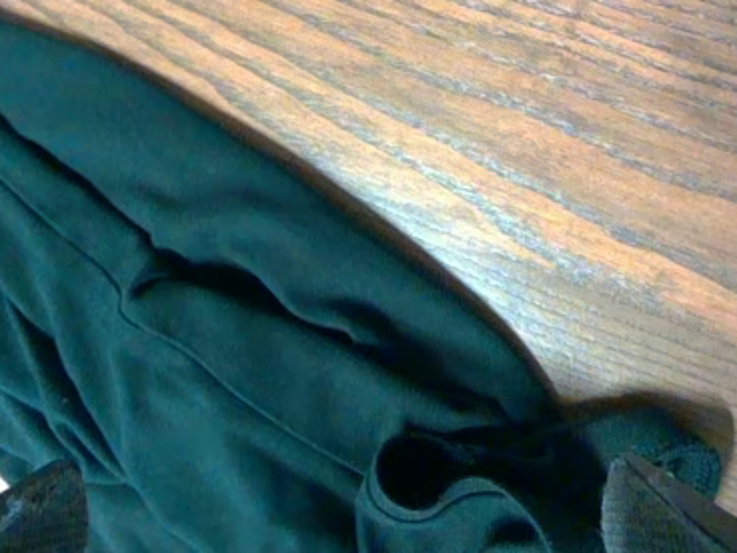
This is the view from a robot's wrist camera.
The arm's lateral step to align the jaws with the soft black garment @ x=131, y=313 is ninety-five millimetres left.
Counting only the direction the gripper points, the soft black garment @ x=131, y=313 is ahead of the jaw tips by one hundred eighty-five millimetres.
